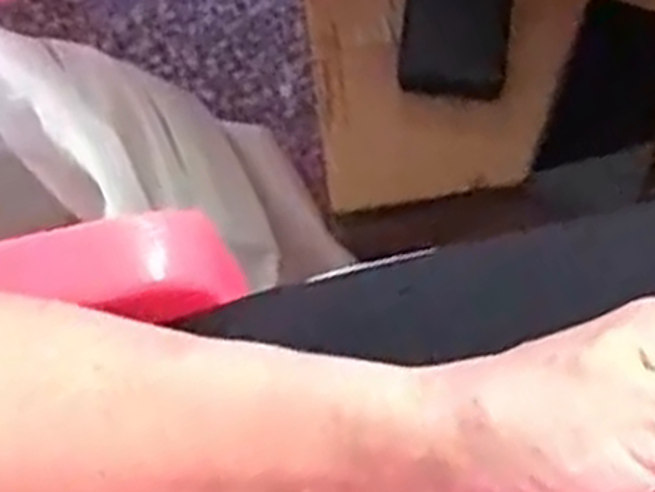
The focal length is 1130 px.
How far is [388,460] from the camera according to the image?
0.321 m

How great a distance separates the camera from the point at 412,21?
0.798m

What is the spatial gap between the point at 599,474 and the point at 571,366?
3.1 cm

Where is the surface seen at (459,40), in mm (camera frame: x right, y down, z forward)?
(92, -143, 782)

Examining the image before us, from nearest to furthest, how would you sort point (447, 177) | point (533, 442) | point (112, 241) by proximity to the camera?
point (533, 442) → point (112, 241) → point (447, 177)

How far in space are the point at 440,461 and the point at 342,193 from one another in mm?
462

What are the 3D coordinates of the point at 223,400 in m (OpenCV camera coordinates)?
(-0.030, 0.045, 0.337)

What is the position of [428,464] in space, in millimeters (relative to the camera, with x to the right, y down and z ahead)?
(28, 61, 318)

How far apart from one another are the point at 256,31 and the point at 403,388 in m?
0.717

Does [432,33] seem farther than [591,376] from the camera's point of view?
Yes

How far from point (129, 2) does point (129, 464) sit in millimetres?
758

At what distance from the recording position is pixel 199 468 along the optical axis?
0.332m

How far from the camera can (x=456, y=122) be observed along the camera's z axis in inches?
30.54

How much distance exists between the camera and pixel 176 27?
101.7 cm

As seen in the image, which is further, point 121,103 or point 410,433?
point 121,103

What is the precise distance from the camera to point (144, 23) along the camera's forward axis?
1024 mm

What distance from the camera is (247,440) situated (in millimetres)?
332

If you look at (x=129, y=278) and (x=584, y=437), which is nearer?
(x=584, y=437)

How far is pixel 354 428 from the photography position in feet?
1.061

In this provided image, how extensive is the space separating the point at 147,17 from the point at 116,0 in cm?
3.3

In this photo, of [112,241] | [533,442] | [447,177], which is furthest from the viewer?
[447,177]

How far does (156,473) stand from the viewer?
1.092 ft

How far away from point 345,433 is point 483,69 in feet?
1.625
